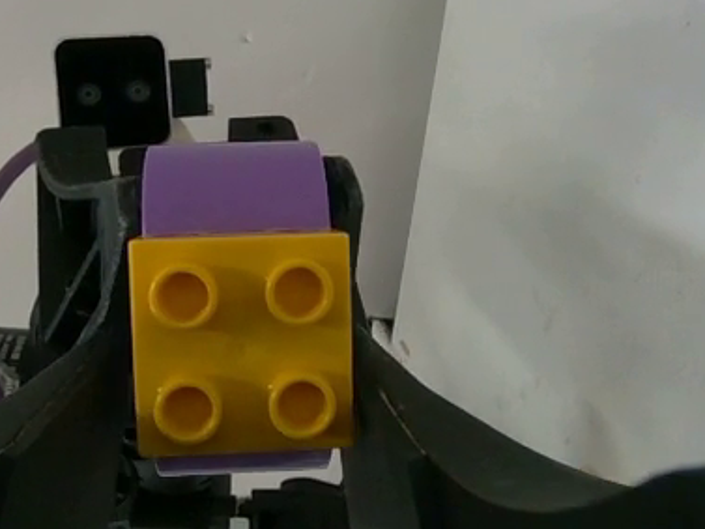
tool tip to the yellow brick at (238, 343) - 3.5 cm.
